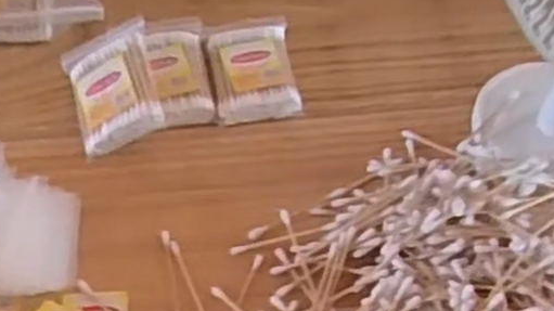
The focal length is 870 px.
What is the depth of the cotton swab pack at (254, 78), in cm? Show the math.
Opposite edges: (245, 22), (262, 121)
Actual span ≈ 7.2 cm
Span in the image = √((262 − 245)² + (121 − 22)²) = 100 px
Distance from the camera = focal length × actual span ÷ span in the image = 870 × 7.2 ÷ 100 = 62.6 cm
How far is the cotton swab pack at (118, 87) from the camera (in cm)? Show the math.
Opposite edges: (101, 35), (130, 143)
Actual span ≈ 7.6 cm
Span in the image = √((130 − 101)² + (143 − 35)²) = 112 px
Distance from the camera = focal length × actual span ÷ span in the image = 870 × 7.6 ÷ 112 = 59.0 cm
